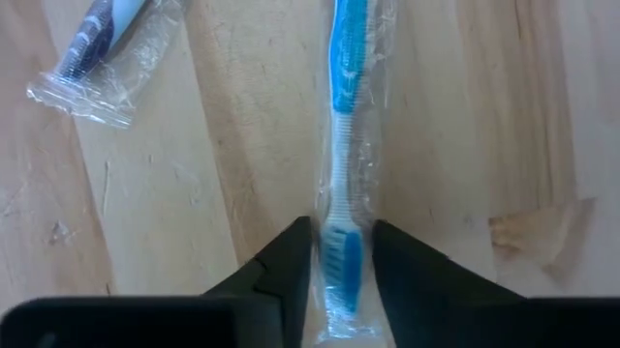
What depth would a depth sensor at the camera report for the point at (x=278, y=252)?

It's 7.8 cm away.

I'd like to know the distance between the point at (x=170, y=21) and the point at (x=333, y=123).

It's about 6.0 cm.

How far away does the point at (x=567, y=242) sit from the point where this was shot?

10.9 cm from the camera.

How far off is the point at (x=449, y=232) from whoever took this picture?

10.7 cm, roughly.

